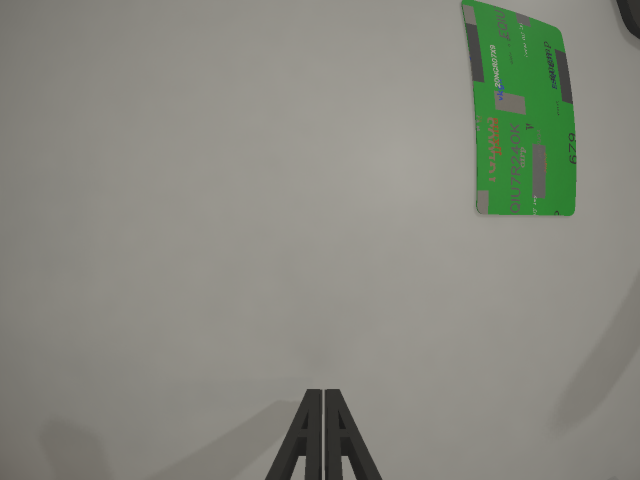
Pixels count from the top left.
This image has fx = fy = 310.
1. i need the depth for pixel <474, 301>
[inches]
4.2
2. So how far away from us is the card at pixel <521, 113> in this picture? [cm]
9.4
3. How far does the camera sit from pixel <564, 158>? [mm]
97
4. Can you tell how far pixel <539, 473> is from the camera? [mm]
138
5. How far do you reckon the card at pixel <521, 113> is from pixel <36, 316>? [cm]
23.5
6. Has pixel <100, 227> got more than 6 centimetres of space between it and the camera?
Yes
